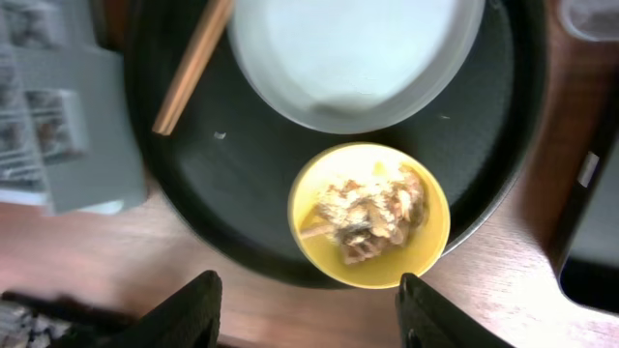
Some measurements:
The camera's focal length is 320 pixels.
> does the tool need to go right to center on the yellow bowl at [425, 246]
yes
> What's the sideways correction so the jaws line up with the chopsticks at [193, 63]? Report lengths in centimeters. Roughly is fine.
11 to the left
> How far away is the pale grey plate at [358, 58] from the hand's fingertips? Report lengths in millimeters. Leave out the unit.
218
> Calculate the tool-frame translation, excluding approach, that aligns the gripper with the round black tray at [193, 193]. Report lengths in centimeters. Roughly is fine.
13 to the left, 9 down
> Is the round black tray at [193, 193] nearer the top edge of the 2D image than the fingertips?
yes
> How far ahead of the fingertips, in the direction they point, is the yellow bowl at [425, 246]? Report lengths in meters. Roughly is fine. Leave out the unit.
0.14
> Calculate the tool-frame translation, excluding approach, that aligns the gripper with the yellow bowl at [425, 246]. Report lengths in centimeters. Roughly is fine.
10 to the right, 9 down
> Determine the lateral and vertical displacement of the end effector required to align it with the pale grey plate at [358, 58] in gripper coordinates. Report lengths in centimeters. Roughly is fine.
4 to the right, 5 up
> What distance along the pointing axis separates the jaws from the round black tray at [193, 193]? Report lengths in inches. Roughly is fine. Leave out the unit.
9
